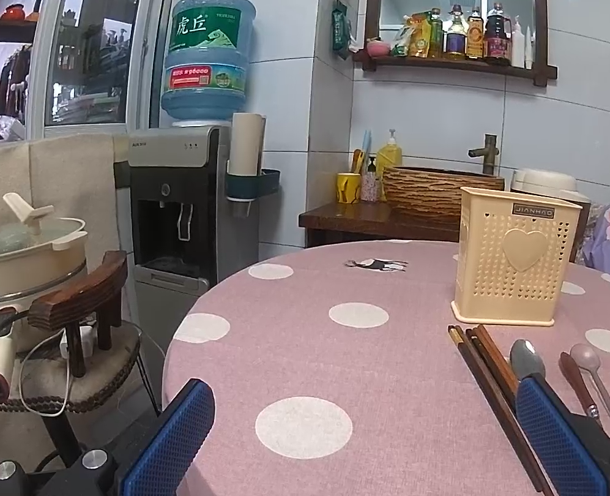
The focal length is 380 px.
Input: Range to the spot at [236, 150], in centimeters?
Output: Approximately 95.7 centimeters.
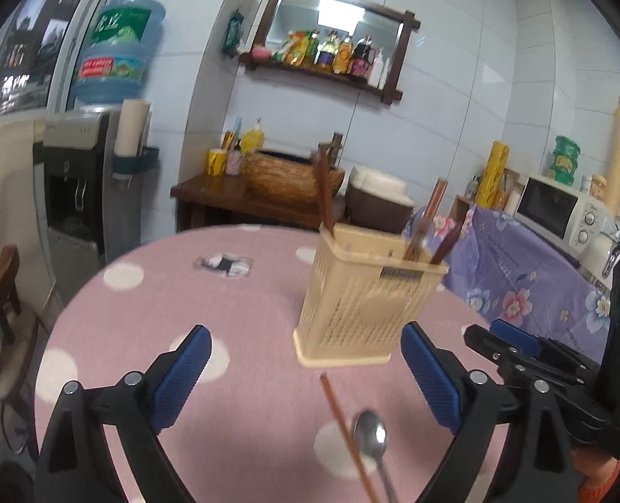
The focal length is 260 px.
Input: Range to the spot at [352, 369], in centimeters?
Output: Approximately 29.4 centimeters.
